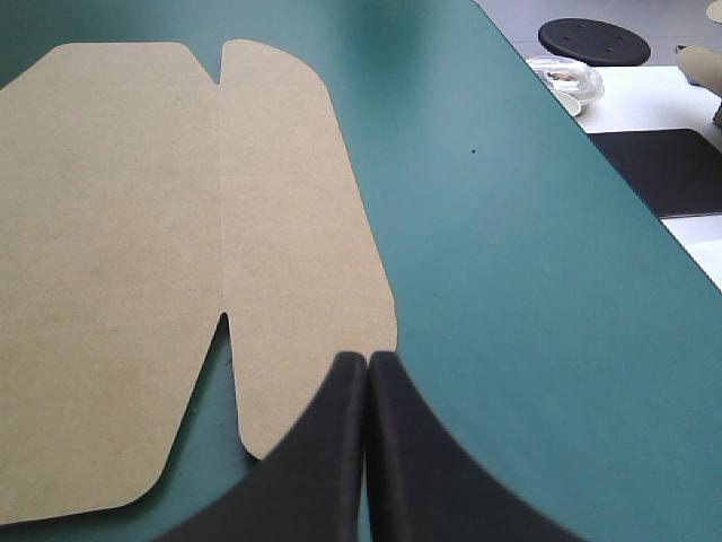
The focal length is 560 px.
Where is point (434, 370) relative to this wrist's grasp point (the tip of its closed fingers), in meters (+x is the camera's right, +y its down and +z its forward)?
(0.041, 0.039, 0.190)

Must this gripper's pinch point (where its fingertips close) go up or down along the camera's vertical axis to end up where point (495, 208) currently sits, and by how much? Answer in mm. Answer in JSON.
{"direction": "up", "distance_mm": 60}

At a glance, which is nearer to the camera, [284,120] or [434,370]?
[434,370]

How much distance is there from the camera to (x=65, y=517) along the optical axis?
0.796 feet

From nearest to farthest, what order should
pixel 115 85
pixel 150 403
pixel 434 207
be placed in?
pixel 150 403 → pixel 434 207 → pixel 115 85

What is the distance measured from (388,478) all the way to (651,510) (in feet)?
0.82

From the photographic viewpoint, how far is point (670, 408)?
0.31 m

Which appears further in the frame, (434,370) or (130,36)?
(130,36)

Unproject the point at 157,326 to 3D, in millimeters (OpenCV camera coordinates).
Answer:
(-115, 47, 318)

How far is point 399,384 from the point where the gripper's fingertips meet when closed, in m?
0.02

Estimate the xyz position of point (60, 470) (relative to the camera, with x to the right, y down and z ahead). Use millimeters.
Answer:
(-136, 102, 255)

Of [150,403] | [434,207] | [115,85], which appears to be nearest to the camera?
[150,403]

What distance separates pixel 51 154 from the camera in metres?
0.43

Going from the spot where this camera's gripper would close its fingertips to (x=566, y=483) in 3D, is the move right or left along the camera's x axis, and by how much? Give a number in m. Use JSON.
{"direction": "right", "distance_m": 0.098}

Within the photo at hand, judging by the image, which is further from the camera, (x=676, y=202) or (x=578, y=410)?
(x=676, y=202)

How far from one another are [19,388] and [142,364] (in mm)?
58

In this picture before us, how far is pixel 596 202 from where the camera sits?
1.452 ft

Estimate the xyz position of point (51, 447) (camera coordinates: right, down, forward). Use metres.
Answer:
(-0.144, 0.095, 0.262)

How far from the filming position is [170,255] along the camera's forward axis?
36.2cm

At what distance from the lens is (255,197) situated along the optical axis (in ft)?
1.36

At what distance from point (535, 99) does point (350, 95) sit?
0.19 meters

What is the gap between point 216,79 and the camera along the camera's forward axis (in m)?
0.54

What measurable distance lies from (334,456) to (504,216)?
36.5 cm

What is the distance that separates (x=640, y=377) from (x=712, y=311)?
3.45 inches

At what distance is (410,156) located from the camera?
471mm

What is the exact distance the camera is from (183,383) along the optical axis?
0.29 metres

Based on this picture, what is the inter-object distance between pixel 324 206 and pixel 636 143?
355 millimetres
